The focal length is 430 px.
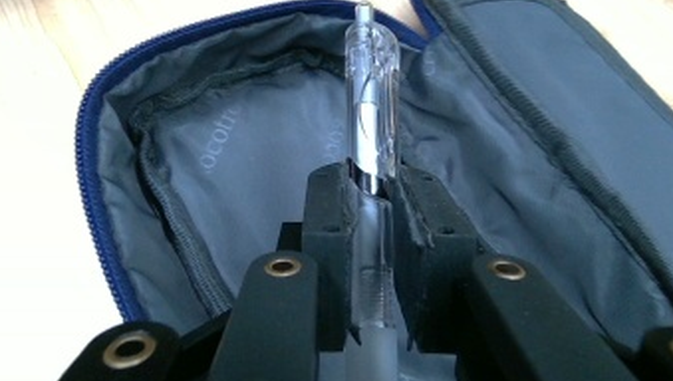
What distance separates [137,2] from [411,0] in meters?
0.122

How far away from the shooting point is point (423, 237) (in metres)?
0.078

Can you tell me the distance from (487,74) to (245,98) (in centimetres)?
9.0

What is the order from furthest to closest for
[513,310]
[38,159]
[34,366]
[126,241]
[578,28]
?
[578,28] > [38,159] > [34,366] > [126,241] > [513,310]

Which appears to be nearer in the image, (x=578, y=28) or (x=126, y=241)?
(x=126, y=241)

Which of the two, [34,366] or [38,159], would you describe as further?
[38,159]

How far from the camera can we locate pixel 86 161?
10.9 cm

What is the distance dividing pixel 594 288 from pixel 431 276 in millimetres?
92

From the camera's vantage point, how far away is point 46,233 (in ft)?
0.480

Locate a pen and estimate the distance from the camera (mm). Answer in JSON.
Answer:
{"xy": [370, 98], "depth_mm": 103}

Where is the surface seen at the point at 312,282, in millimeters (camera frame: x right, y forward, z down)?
(-4, 68, 15)

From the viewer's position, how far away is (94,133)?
4.46 inches

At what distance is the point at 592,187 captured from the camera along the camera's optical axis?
0.133 m

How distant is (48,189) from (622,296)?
0.195 metres

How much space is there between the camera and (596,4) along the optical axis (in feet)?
0.751

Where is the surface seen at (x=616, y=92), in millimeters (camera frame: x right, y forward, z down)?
(116, 178, -41)

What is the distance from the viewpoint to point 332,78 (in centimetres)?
17.9

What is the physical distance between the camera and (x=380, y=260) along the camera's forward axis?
0.312ft
